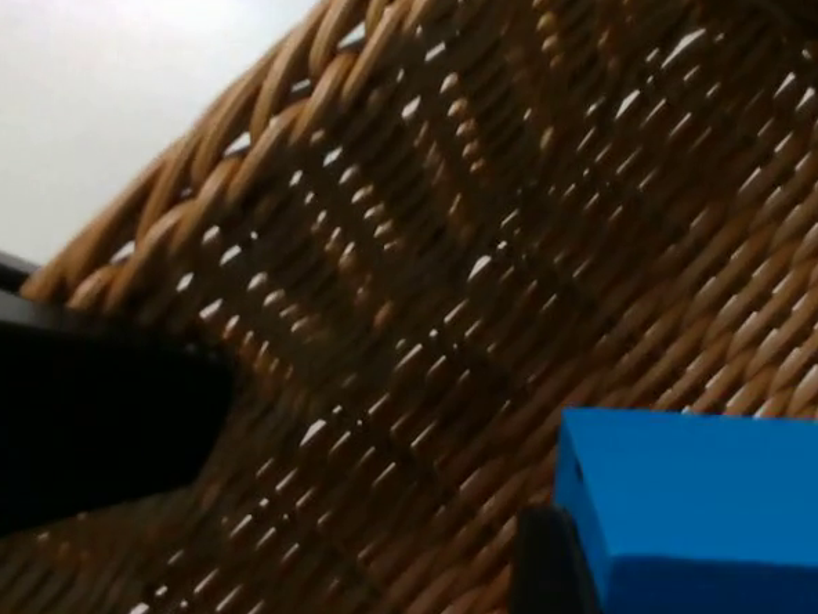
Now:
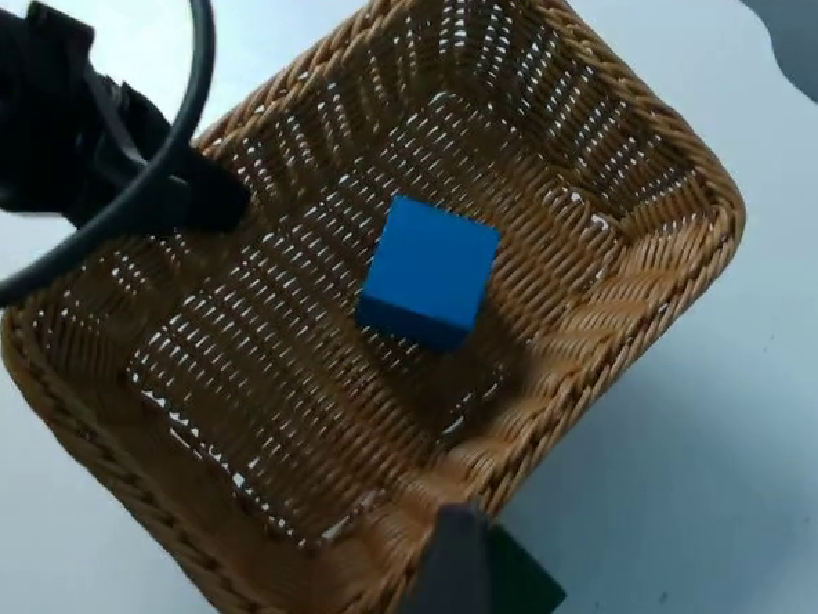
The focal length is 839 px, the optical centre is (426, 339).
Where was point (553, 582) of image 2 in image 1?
out of view
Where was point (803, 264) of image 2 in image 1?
out of view
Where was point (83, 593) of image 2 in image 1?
out of view
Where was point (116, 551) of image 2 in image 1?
out of view
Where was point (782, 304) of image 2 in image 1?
out of view
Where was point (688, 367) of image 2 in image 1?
out of view
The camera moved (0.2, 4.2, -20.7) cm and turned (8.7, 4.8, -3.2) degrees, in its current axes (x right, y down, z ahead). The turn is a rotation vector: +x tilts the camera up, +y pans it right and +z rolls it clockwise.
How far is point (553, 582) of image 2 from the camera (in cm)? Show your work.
Same point in image 1: out of view, so can't triangulate
Depth by eye ~ 41.2 cm
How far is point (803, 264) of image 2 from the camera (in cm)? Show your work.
Same point in image 1: out of view, so can't triangulate
Depth by eye ~ 54.0 cm
